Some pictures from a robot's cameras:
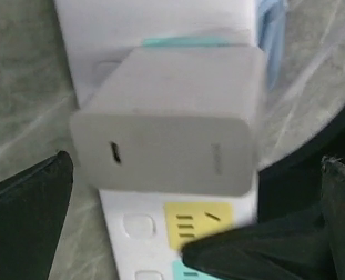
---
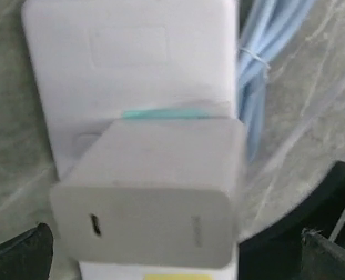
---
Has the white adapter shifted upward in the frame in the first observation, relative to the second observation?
yes
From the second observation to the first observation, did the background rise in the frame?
yes
